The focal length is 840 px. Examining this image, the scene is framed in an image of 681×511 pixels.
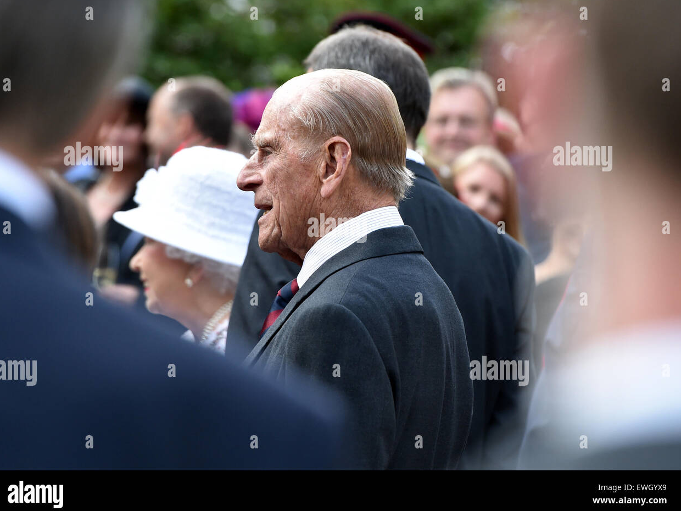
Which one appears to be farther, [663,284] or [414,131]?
[414,131]

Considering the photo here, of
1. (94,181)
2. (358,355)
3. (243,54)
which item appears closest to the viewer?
(358,355)

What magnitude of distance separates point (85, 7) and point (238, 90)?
1397cm

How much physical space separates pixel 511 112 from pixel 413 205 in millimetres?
3217

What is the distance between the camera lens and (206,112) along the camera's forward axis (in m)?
4.79

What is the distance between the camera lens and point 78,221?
3733 mm

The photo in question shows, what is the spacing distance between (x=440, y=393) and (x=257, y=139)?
97 cm

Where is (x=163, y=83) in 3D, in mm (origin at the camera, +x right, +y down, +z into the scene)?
(-2999, -2915, 14193)

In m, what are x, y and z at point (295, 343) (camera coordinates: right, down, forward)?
(-0.11, 0.22, 2.08)

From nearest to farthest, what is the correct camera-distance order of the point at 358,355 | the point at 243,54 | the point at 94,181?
the point at 358,355 → the point at 94,181 → the point at 243,54

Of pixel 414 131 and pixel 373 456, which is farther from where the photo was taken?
pixel 414 131

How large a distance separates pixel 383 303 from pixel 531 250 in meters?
2.93

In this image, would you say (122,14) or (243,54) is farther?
(243,54)

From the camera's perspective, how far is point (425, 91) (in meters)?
3.16

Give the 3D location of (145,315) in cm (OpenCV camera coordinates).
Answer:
(-21, 6, 88)

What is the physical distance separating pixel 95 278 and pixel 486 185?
231 cm

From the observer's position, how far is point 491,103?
221 inches

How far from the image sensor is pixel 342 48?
3112mm

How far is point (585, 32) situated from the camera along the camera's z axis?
0.99 meters

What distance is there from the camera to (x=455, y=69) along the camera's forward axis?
5.82 m

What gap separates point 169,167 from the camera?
361cm

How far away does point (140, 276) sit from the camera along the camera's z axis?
406 centimetres

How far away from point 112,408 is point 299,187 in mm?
1702
